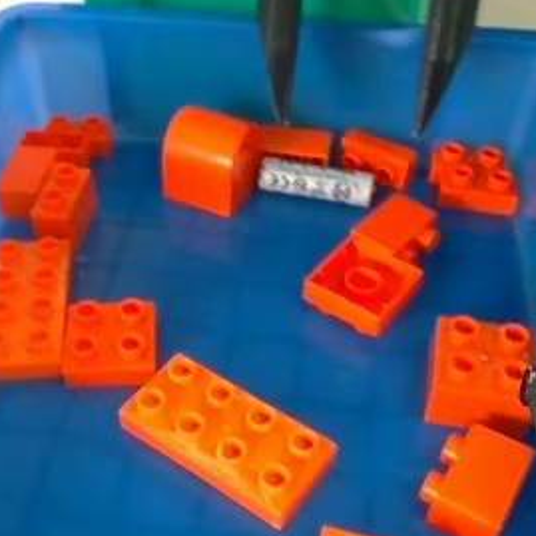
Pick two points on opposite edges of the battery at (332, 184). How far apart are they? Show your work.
Real size ≈ 4.4 cm
Edge pixels: (260, 173), (372, 191)
Size in the image = √((372 − 260)² + (191 − 173)²) = 113 px
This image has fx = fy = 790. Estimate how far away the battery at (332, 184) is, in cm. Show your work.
Depth = focal length × real size / size in the image = 790 × 4.4 / 113 = 30.8 cm
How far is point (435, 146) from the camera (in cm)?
32.0
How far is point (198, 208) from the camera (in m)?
0.311
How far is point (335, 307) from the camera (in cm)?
26.5
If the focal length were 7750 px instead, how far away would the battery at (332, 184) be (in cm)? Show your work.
Depth = focal length × real size / size in the image = 7750 × 4.4 / 113 = 301.8 cm
